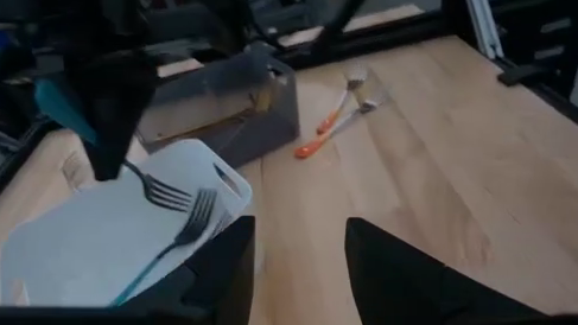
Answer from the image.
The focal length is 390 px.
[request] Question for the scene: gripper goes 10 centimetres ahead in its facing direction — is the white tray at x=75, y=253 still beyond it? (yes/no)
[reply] yes
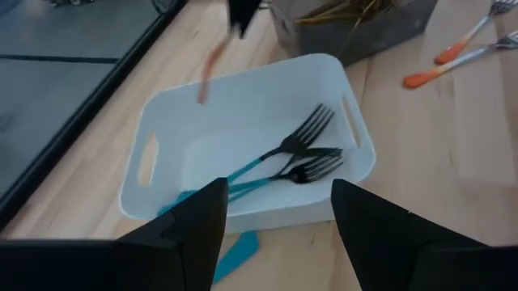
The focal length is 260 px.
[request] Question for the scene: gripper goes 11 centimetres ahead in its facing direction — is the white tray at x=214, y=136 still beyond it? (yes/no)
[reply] yes
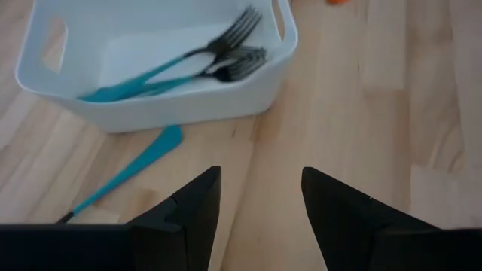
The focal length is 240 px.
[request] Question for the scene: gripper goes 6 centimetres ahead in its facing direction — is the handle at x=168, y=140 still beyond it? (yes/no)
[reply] yes
